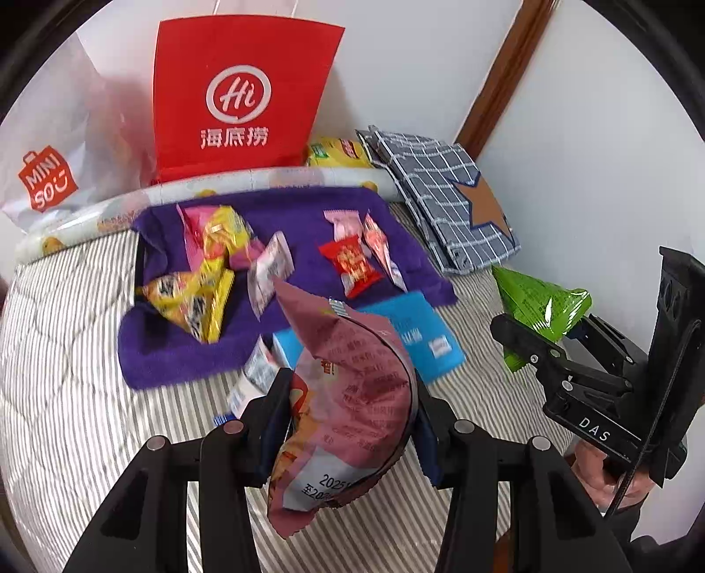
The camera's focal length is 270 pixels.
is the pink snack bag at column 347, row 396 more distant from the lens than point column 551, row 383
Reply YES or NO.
NO
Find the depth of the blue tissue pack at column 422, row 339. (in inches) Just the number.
9
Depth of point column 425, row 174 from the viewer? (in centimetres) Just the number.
45
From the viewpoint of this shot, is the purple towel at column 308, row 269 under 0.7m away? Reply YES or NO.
YES
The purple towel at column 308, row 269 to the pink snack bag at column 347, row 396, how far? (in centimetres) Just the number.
24
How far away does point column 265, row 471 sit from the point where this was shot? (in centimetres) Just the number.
6
